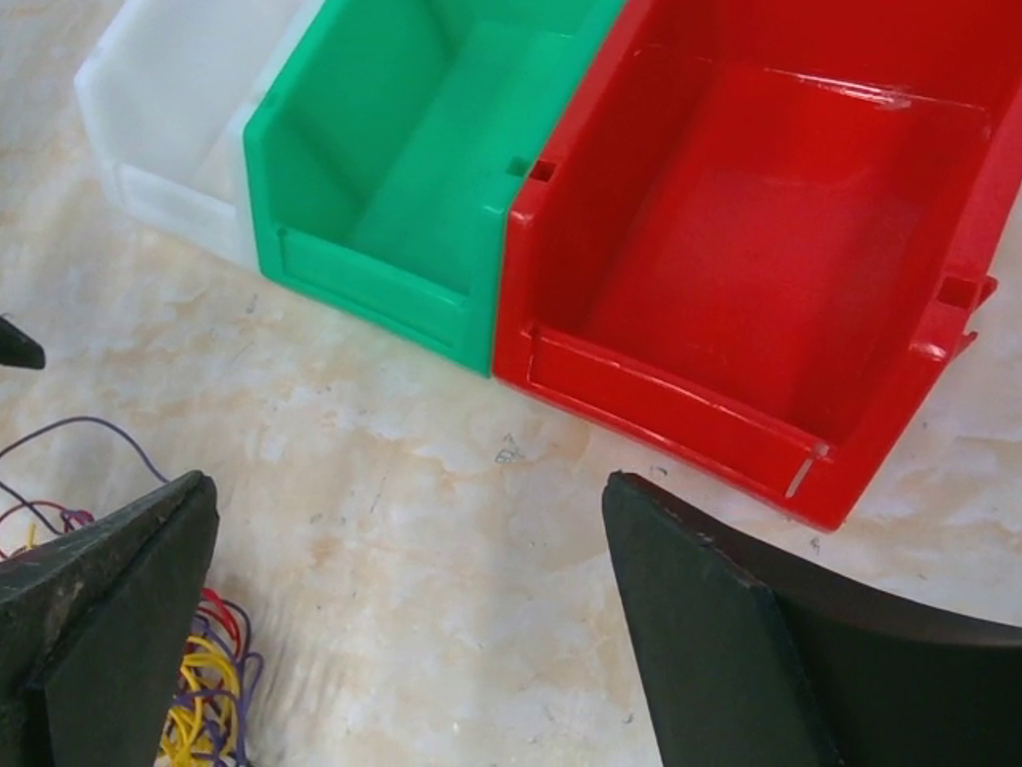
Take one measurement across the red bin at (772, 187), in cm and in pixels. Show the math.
True size ~ 12.2 cm
Edge pixels: (581, 86), (989, 276)
Size in pixels = sqrt((989 - 581)**2 + (276 - 86)**2) = 450 px
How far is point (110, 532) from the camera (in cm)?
10.3
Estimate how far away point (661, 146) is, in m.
0.273
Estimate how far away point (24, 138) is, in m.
0.468
